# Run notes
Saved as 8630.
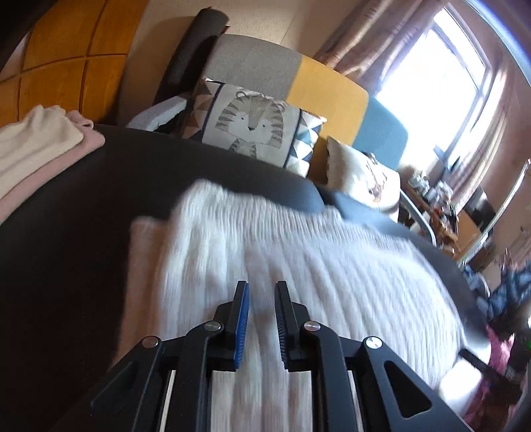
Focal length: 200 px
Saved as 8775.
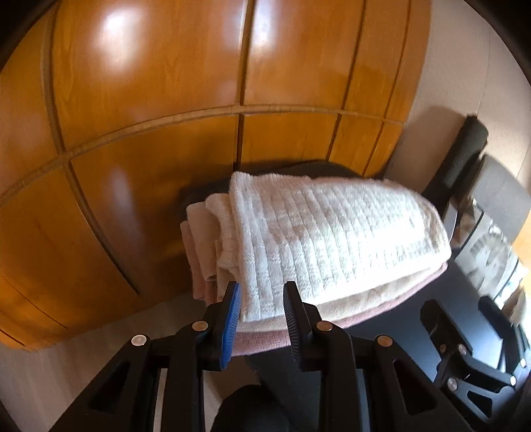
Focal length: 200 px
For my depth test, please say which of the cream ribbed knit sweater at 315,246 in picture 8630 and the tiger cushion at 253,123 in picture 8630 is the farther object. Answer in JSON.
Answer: {"value": "tiger cushion"}
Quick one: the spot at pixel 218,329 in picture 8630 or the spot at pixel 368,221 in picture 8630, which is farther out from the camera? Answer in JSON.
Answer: {"value": "spot at pixel 368,221 in picture 8630"}
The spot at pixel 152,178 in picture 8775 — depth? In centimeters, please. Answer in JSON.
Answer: {"value_cm": 32.4}
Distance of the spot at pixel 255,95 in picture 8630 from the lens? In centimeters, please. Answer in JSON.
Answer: {"value_cm": 64.1}
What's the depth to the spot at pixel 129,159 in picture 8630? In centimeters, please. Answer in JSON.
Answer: {"value_cm": 23.2}
